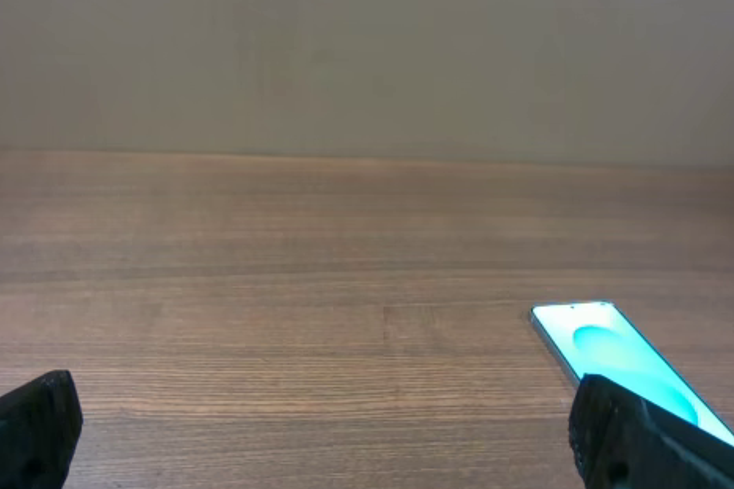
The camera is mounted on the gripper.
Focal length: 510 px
**Is the phone on the gripper's right or left side?**
In this image, the phone sits on the gripper's right.

**How much approach distance remains between the fingertips and the phone, in meters?**
The forward distance from the fingertips along the tool axis to the phone is 0.209 metres.

